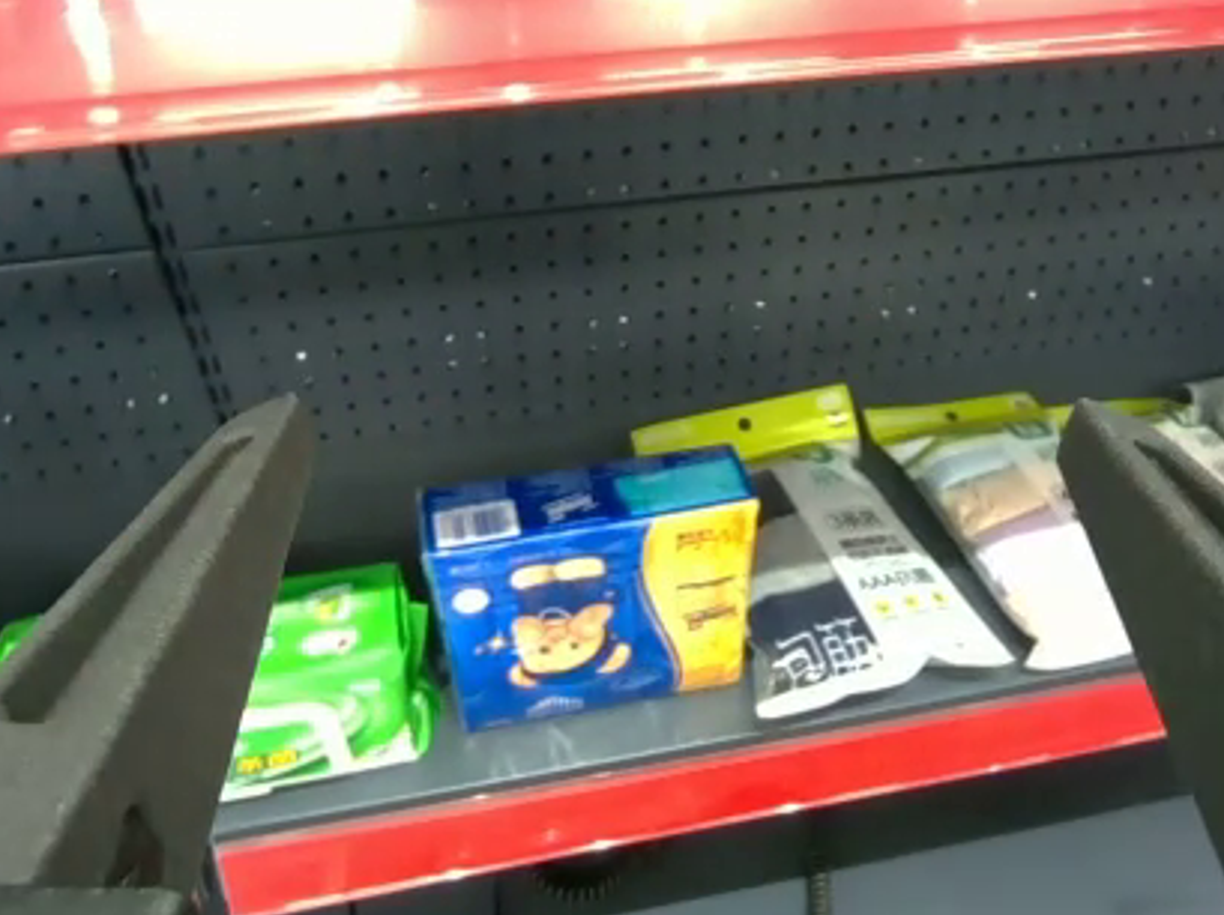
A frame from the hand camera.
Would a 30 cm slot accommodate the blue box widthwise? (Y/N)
Y
